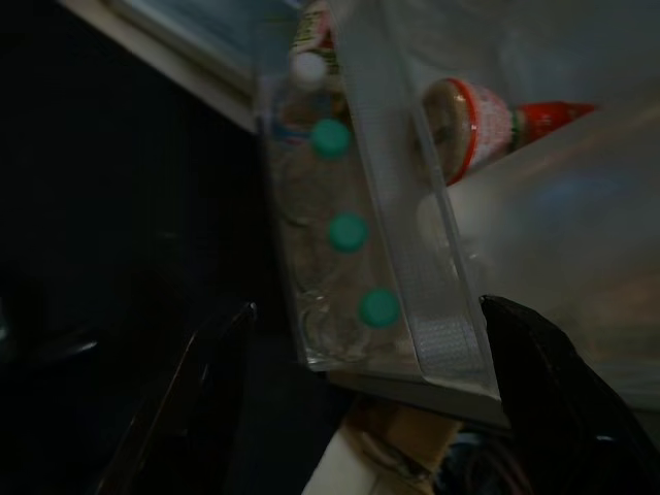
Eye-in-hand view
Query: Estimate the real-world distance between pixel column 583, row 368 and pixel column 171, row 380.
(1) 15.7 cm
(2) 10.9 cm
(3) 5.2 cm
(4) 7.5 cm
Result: (4) 7.5 cm
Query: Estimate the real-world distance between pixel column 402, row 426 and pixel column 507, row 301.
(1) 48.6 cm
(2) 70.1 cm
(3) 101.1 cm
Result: (1) 48.6 cm
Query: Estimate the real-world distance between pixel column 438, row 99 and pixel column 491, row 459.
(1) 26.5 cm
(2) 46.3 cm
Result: (2) 46.3 cm
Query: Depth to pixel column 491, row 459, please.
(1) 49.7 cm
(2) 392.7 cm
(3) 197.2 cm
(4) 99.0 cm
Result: (1) 49.7 cm
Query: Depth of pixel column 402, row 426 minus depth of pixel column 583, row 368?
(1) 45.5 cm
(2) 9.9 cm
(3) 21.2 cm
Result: (1) 45.5 cm
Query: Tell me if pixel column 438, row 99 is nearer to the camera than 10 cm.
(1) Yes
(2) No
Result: (2) No
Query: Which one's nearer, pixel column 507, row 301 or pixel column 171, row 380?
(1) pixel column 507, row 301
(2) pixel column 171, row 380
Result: (2) pixel column 171, row 380
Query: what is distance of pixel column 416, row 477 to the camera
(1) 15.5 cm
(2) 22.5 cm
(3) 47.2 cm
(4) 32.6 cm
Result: (3) 47.2 cm
